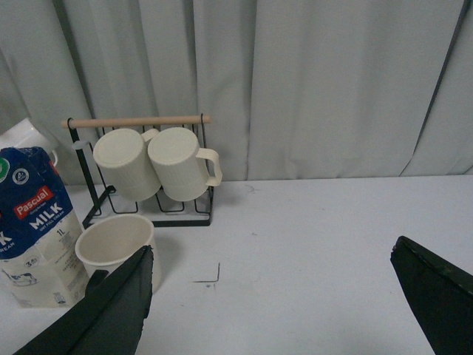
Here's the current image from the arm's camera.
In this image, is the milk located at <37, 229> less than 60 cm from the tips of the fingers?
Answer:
Yes.
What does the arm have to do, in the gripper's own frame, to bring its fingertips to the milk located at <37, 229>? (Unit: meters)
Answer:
0.222 m to the left / 0.132 m down / 0.168 m forward.
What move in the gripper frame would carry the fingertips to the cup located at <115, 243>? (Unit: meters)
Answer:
0.180 m to the left / 0.215 m down / 0.238 m forward.
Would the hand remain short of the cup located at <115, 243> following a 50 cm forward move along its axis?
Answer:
No.
